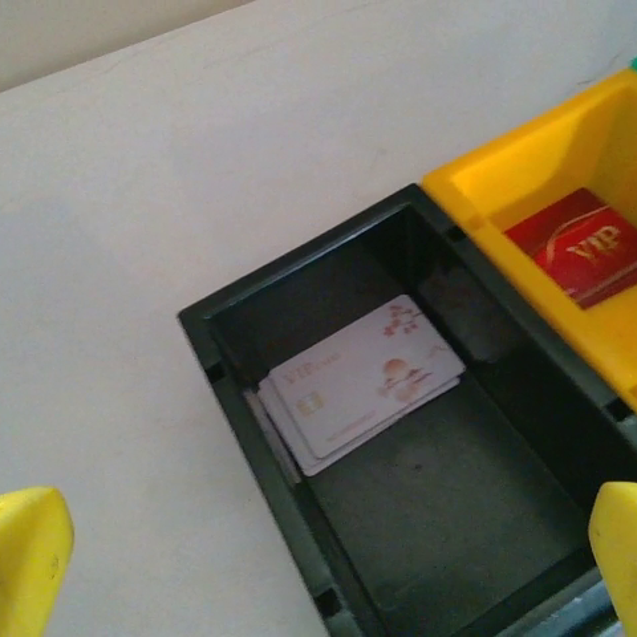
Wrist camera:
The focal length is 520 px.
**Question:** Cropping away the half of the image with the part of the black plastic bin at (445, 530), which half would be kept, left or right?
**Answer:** left

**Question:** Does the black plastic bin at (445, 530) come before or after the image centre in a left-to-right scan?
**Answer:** after

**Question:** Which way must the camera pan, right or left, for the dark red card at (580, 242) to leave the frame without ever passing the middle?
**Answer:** left

